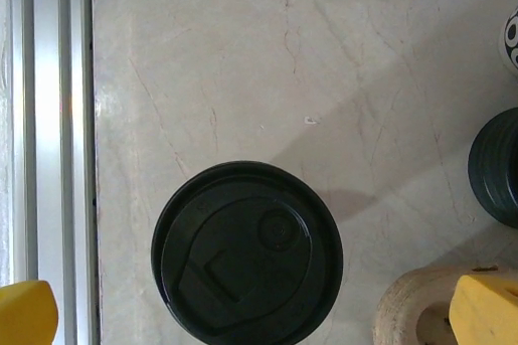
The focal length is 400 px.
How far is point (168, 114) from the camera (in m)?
0.30
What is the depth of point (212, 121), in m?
0.30
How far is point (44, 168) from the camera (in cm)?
30.5
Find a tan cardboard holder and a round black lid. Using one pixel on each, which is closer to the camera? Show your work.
Tan cardboard holder: at (412, 333), depth ≈ 20.6 cm
Round black lid: at (246, 257), depth ≈ 17.0 cm
Comparison: 17.0 < 20.6
Closer to the camera: round black lid
